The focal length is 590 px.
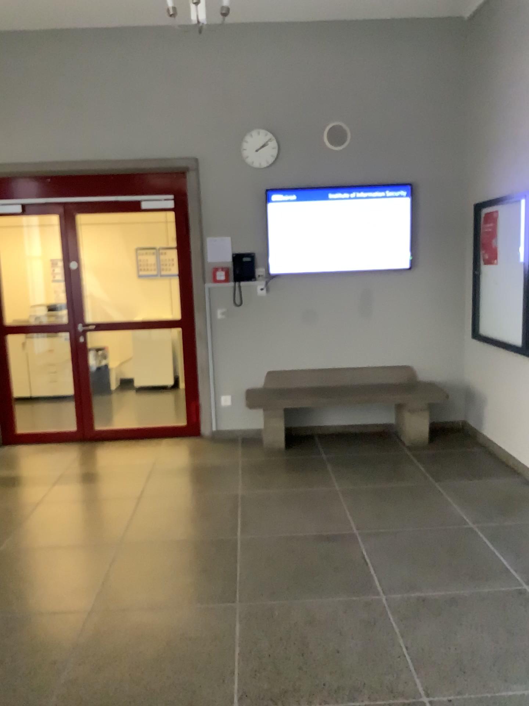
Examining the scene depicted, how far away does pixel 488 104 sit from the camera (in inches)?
185

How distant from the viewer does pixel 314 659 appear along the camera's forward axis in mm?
2396

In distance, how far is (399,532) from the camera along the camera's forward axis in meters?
3.44

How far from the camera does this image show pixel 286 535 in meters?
3.46

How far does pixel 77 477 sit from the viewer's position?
4.50m

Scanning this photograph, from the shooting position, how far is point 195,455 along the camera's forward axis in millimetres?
4965

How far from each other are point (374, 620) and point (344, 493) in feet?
4.69

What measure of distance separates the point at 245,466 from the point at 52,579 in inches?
73.9

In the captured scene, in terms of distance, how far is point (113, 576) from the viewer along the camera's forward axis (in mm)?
3061

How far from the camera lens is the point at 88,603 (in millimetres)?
2816

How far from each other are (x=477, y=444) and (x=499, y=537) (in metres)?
1.50

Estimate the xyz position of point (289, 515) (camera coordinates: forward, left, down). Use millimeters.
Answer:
(3721, -163, 1072)

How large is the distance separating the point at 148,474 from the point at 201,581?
166cm

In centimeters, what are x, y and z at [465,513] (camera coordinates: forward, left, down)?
(365, -125, 103)

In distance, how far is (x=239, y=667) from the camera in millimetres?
2369

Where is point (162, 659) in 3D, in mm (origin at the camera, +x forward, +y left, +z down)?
(2420, 413, 1284)
